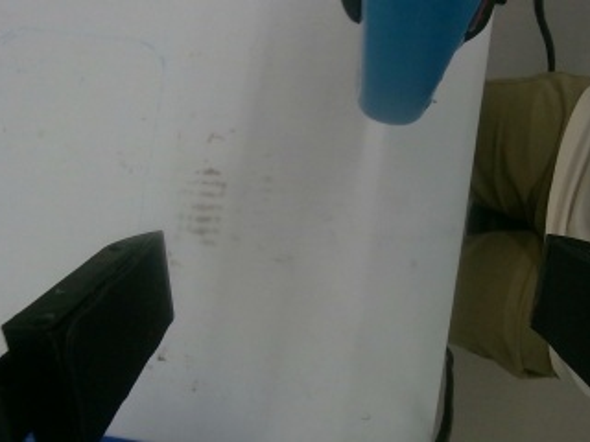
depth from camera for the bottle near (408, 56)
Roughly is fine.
13 centimetres
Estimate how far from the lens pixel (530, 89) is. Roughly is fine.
49 centimetres
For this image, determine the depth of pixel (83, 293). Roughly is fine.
7 centimetres
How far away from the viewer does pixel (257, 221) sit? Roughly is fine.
38 centimetres
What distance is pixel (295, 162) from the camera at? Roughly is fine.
38 centimetres
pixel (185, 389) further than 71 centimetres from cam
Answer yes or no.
no
